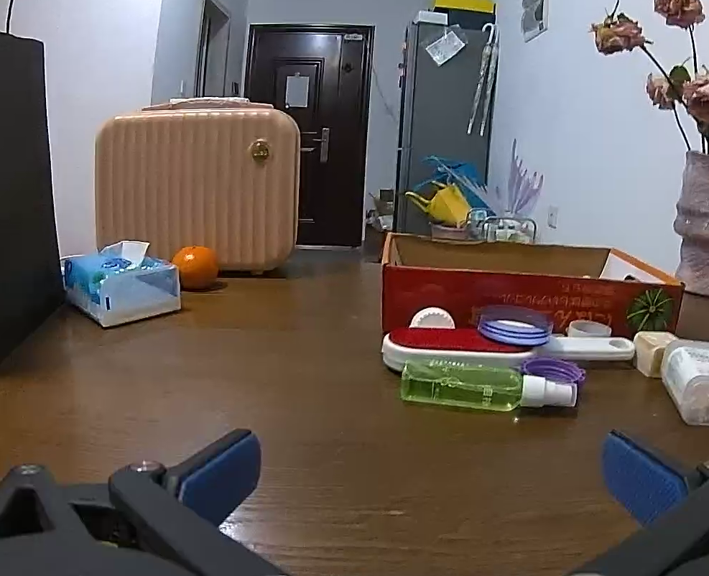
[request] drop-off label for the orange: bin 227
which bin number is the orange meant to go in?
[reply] bin 227
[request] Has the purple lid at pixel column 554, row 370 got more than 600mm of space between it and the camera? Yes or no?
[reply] no
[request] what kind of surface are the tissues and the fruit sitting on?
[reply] a brown wooden tabletop
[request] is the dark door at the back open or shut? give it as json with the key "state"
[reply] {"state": "shut"}
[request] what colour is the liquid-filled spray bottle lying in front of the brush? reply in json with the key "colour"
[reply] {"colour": "green"}
